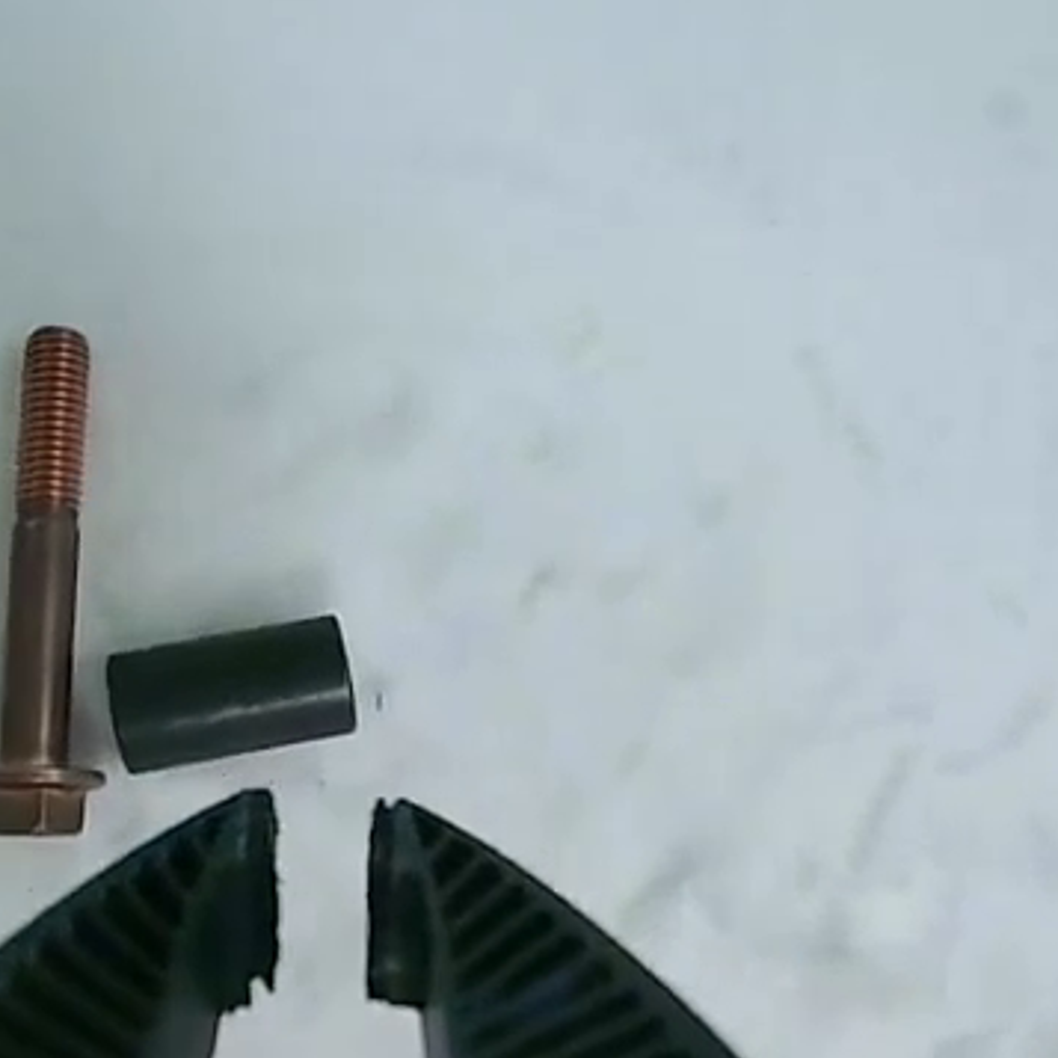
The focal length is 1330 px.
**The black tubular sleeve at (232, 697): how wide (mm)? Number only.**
18

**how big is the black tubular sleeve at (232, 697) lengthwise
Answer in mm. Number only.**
35

